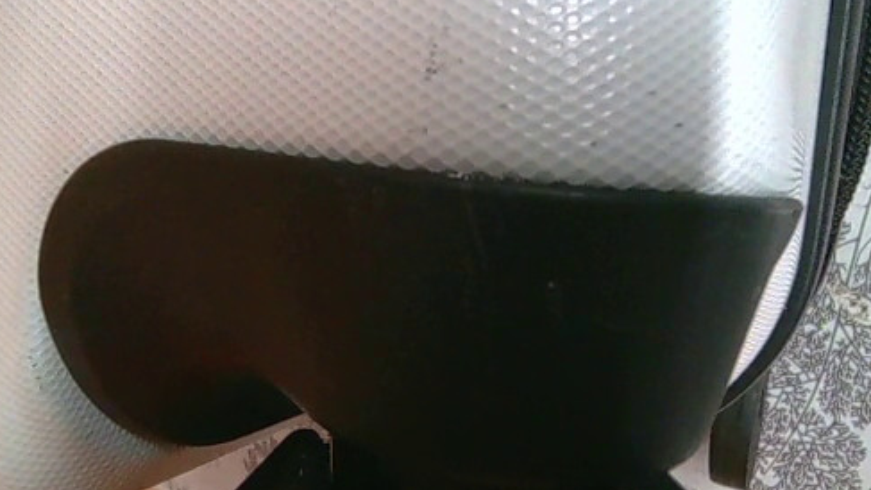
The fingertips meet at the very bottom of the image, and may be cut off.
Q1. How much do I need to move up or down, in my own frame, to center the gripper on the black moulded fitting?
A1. up: 3.5 cm

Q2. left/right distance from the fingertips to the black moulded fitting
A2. left: 0.5 cm

